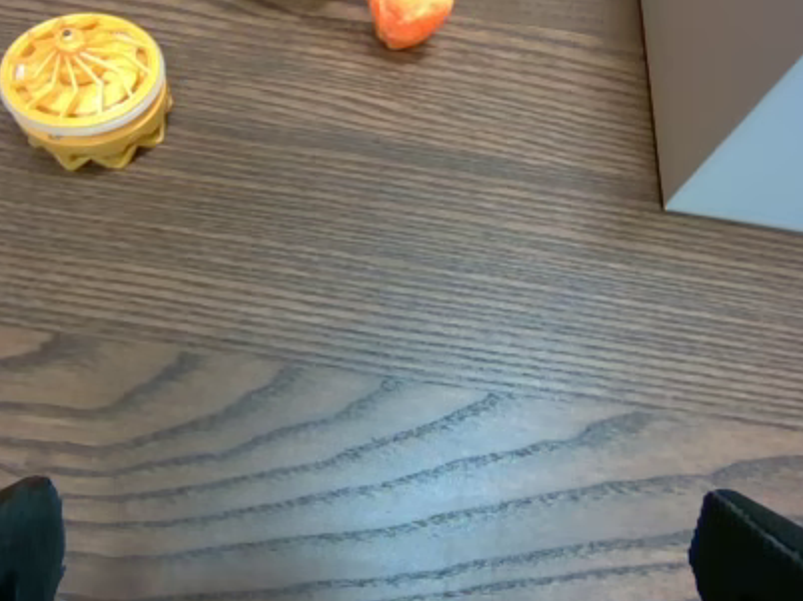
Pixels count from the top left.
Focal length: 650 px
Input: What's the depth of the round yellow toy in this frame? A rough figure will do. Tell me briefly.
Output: The distance between the lens and the round yellow toy is 0.20 m.
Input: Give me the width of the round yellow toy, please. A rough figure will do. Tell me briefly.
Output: The round yellow toy measures 0.05 m across.
